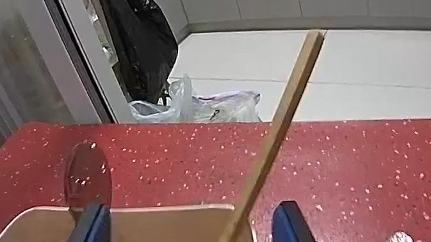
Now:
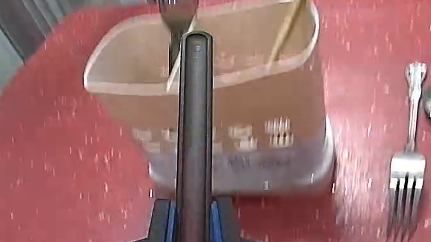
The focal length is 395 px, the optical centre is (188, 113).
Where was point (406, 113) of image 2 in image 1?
out of view
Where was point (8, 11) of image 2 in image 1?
out of view
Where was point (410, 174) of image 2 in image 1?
out of view
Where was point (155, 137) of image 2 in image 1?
out of view
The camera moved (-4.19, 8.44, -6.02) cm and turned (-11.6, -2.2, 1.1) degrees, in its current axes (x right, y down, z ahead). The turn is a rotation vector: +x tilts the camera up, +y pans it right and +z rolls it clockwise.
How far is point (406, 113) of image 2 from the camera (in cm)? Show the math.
Match in image 1: out of view, so can't triangulate
Depth ≈ 31.0 cm
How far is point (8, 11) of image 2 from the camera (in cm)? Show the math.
Match in image 1: out of view, so can't triangulate
Depth ≈ 109.4 cm
